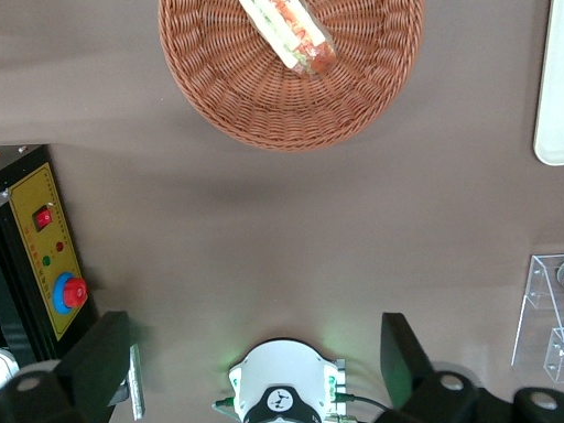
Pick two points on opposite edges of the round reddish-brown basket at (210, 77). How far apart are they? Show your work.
True span ≈ 29.2 cm
Edges: (159, 31), (422, 31)
Apparent span = 422 − 159 = 263 px
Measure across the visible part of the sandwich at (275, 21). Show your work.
True span ≈ 5.1 cm
Edges: (260, 34), (301, 2)
Apparent span = √((301 − 260)² + (34 − 2)²) = 52 px
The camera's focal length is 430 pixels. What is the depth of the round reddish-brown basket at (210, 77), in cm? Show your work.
Distance from the camera = focal length × true span ÷ apparent span = 430 × 29.2 ÷ 263 = 47.7 cm
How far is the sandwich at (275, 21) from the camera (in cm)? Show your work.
Distance from the camera = focal length × true span ÷ apparent span = 430 × 5.1 ÷ 52 = 42.2 cm
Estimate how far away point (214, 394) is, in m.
0.777
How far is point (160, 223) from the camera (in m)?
0.636
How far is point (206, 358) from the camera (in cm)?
74.1
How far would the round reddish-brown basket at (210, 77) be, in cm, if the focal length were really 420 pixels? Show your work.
Distance from the camera = focal length × true span ÷ apparent span = 420 × 29.2 ÷ 263 = 46.6 cm
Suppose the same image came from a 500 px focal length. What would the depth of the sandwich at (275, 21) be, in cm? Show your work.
Distance from the camera = focal length × true span ÷ apparent span = 500 × 5.1 ÷ 52 = 49.0 cm
